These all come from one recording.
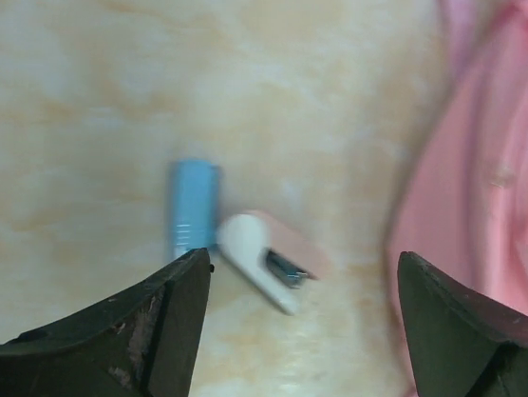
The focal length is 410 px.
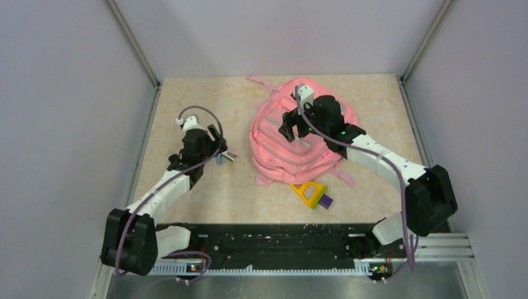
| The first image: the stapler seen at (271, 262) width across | 36 mm |
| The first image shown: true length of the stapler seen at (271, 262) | 56 mm |
